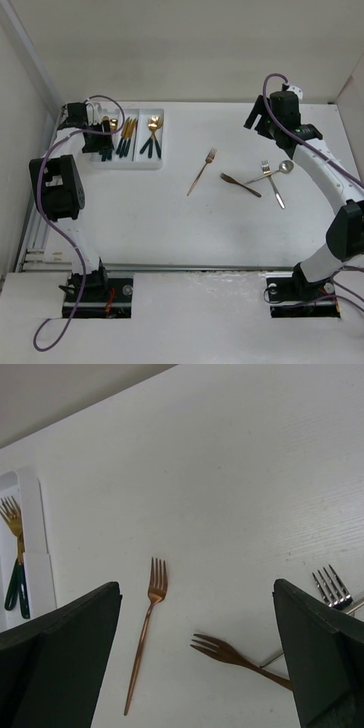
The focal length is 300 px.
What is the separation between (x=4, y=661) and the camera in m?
0.068

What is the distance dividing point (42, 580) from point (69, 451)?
0.202 metres

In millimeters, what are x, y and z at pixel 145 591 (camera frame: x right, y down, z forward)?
(-47, 61, 403)

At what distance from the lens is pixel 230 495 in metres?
0.366

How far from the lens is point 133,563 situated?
16.31 inches

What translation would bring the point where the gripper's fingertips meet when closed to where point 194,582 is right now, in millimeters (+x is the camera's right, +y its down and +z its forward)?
(9, 25, 227)

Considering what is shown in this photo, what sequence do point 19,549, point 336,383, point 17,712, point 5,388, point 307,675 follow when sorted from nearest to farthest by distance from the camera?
point 17,712 < point 307,675 < point 336,383 < point 5,388 < point 19,549

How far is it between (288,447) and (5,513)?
452mm

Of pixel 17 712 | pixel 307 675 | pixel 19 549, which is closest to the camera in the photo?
pixel 17 712

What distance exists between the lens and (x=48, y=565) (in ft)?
1.544

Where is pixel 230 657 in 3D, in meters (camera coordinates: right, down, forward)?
(0.057, 0.131, 0.348)

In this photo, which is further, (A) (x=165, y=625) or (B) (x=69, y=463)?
(B) (x=69, y=463)

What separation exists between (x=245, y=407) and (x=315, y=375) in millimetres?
87

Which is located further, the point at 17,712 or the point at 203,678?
the point at 203,678

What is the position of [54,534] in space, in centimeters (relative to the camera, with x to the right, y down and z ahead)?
(-19.6, -1.8, 47.8)

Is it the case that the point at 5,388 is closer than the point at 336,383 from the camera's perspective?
No

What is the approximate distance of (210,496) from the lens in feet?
1.237

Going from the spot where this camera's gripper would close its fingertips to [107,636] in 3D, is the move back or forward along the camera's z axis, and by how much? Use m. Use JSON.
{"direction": "back", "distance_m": 0.018}

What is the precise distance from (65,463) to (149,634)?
29.3 cm

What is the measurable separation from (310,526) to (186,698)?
0.833ft

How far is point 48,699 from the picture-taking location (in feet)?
0.277

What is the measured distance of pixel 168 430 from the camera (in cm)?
41.0

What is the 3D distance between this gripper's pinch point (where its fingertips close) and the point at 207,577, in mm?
223

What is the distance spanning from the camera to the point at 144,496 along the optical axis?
41.6 centimetres

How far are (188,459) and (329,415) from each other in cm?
17.6

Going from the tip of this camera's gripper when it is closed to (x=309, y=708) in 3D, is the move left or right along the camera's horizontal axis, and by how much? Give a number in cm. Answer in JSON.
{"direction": "right", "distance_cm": 3.4}

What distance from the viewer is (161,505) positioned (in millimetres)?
404
